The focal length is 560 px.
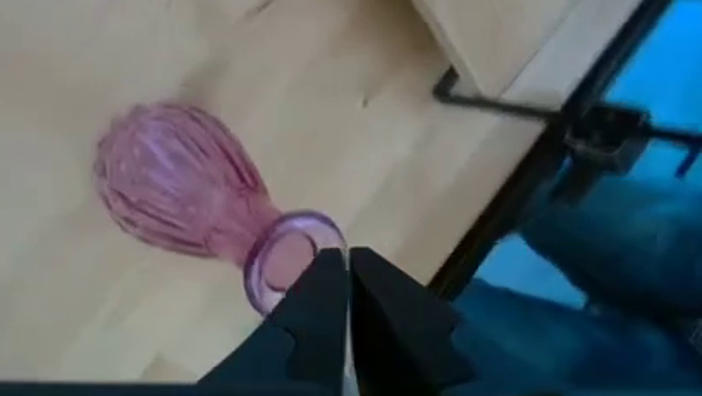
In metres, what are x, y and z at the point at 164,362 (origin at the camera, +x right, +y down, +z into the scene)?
(-0.105, 0.092, 0.307)

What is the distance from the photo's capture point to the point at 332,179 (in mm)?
342

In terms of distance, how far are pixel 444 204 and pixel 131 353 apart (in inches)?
9.05

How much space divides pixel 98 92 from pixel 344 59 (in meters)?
0.140

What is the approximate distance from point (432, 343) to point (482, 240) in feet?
1.219

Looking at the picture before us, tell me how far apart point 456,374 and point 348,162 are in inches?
11.24

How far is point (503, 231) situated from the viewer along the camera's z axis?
439 millimetres

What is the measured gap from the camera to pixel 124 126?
0.260 metres

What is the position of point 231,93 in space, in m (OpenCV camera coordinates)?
(-0.063, -0.055, 0.288)

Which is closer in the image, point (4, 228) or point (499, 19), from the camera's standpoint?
point (4, 228)

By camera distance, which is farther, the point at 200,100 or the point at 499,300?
the point at 499,300

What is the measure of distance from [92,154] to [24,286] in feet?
0.233

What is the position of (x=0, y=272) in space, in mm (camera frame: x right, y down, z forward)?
(-163, 35, 244)

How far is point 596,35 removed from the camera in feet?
1.488

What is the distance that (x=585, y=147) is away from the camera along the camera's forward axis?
43.0 centimetres

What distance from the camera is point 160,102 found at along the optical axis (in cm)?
26.7

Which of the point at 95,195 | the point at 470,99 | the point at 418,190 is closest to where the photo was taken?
the point at 95,195

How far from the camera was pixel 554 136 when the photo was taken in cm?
44.6

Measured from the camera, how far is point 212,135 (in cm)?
28.2

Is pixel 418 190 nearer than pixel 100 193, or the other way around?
pixel 100 193

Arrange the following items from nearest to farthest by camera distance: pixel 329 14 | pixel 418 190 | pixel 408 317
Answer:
pixel 408 317 → pixel 329 14 → pixel 418 190

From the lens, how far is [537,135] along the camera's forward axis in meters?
0.447

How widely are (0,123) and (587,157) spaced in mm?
387
